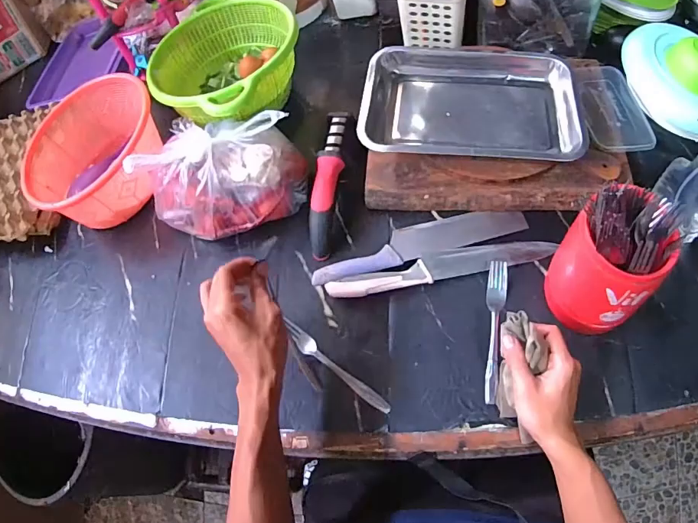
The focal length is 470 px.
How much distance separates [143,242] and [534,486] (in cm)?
65.5

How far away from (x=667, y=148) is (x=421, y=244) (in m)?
0.430

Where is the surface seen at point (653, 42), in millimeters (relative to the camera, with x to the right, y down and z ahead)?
(497, -360, 594)

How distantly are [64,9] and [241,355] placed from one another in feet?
3.687

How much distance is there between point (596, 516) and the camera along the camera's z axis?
0.383 metres

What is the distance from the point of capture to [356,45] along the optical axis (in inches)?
33.50

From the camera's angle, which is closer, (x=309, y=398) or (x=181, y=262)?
(x=309, y=398)

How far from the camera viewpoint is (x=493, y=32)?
677 millimetres

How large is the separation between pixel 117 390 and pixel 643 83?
0.920m

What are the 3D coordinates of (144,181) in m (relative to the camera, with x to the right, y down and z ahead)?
(-0.317, -0.118, 0.669)

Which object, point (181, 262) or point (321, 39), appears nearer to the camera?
point (181, 262)

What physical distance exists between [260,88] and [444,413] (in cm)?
49.6

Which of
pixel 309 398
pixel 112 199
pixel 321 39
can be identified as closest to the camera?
pixel 309 398

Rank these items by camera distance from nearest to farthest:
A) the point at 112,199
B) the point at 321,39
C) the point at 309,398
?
the point at 309,398, the point at 112,199, the point at 321,39

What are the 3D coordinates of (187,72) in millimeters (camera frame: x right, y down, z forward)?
(-288, -322, 739)

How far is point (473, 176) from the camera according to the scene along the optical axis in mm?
577

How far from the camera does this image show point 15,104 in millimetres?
912

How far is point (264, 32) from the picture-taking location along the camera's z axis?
0.755 m

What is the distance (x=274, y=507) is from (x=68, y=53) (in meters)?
1.133

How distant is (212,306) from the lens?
0.463 meters

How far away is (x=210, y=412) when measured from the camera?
554mm

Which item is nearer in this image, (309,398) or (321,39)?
(309,398)

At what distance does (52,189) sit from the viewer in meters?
0.672
